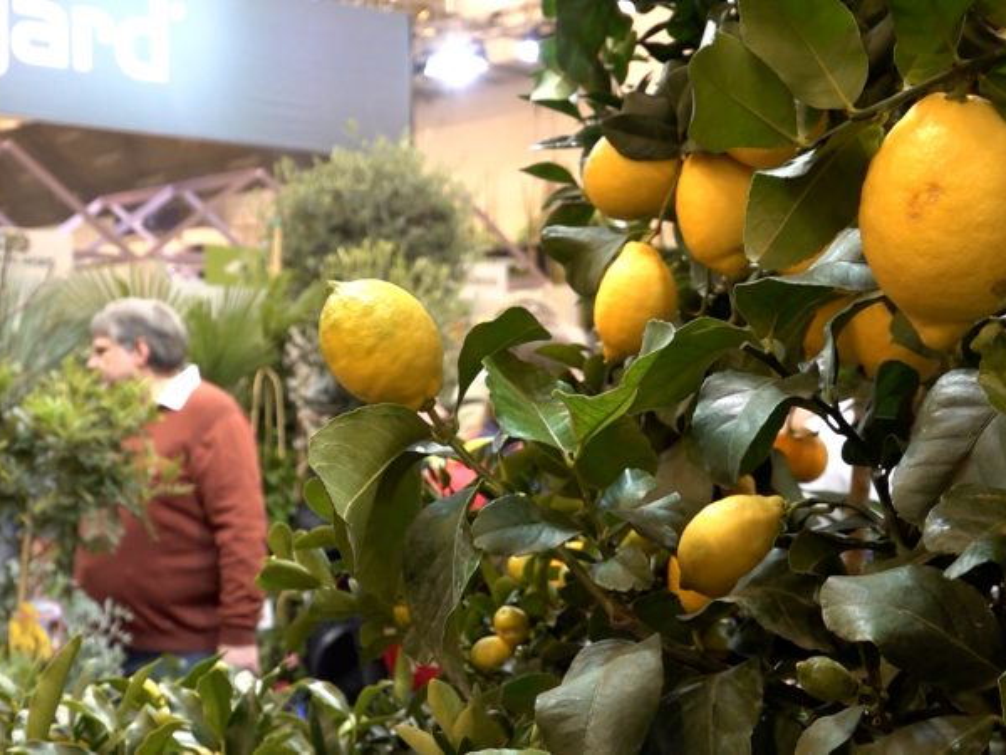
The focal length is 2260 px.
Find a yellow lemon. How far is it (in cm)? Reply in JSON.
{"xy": [956, 213], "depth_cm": 97.7}
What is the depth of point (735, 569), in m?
1.155
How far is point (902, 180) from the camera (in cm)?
99.0
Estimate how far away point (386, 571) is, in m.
1.171
